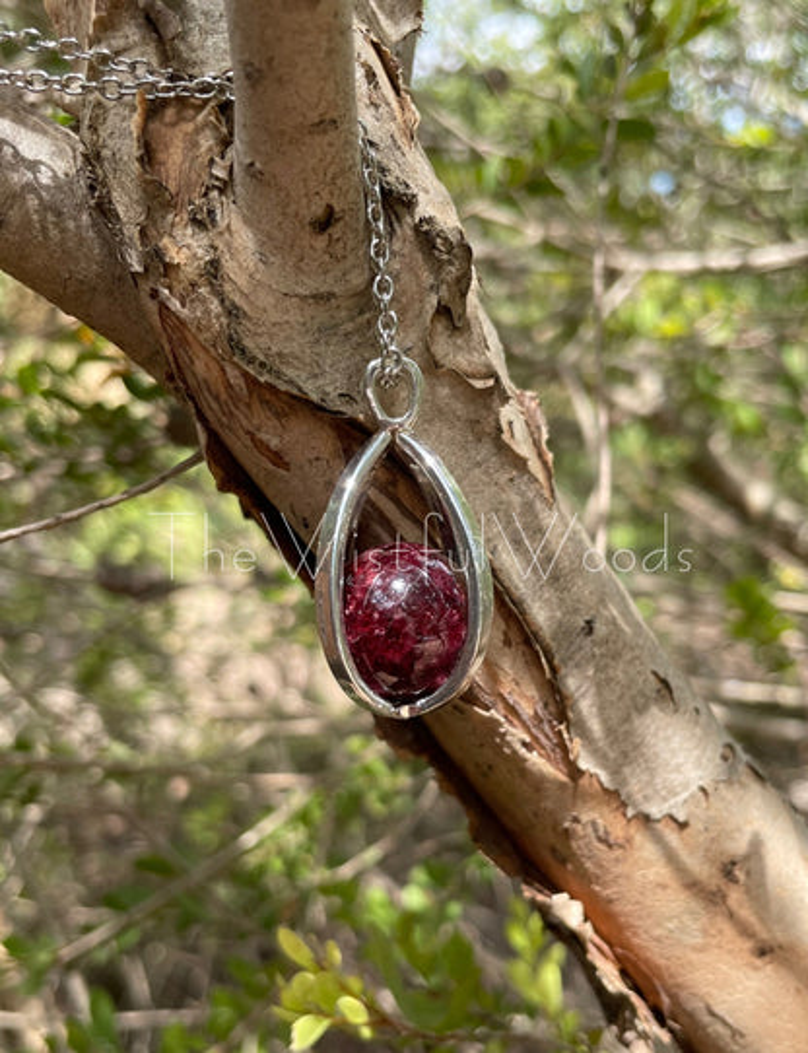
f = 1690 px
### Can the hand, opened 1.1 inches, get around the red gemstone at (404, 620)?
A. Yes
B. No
A

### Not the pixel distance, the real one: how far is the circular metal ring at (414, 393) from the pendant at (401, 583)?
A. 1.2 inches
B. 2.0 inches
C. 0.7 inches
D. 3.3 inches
C

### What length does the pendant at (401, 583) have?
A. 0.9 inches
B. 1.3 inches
B

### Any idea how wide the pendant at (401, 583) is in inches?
0.7 inches

